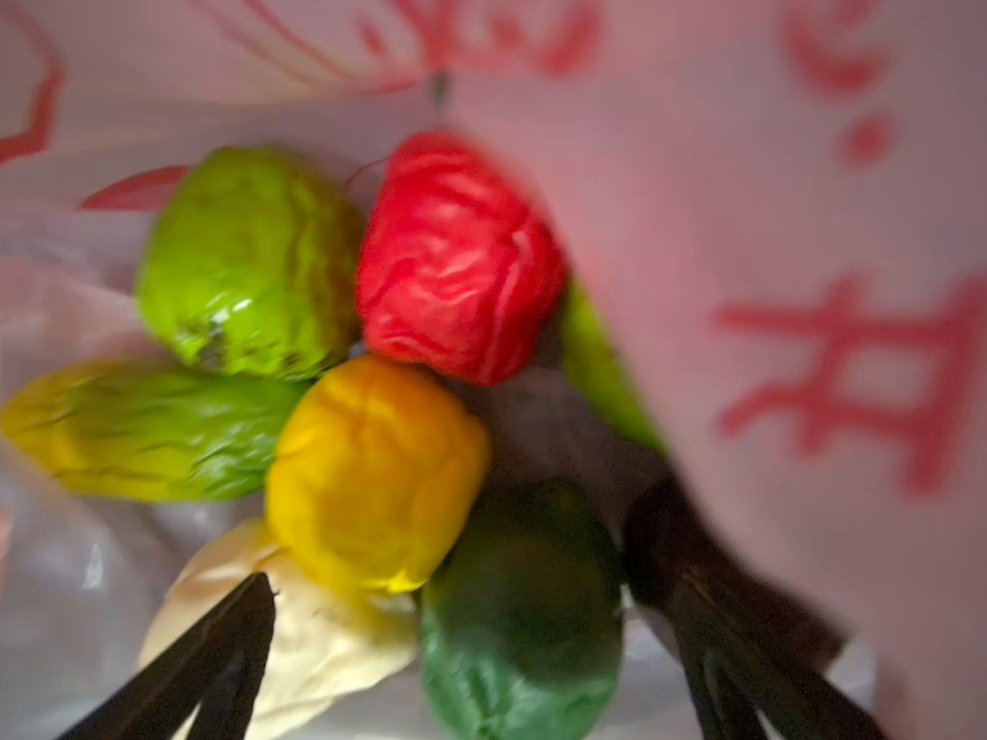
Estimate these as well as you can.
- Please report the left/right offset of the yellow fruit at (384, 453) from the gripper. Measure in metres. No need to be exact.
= 0.02 left
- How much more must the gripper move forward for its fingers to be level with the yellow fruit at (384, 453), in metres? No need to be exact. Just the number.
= 0.03
